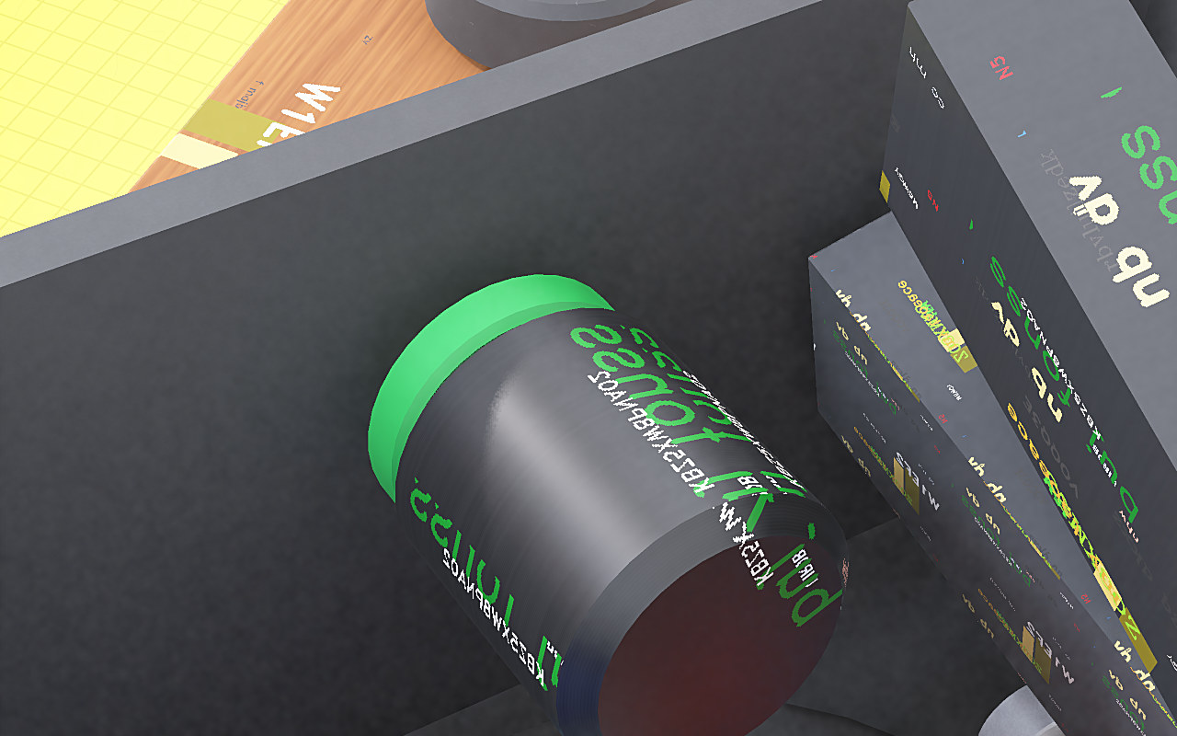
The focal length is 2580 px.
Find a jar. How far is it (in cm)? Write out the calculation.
Location: (605, 515)
Edge pixels: (417, 336), (778, 708)
Span in pixels = sqrt((778 - 417)^2 + (708 - 336)^2) = 518 px
True span ≈ 11.0 cm
Distance = focal length * true span / span in pixels = 2580 * 11.0 / 518 = 54.8 cm
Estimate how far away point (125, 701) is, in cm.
62.7
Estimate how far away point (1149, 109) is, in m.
0.484
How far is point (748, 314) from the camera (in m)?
0.652
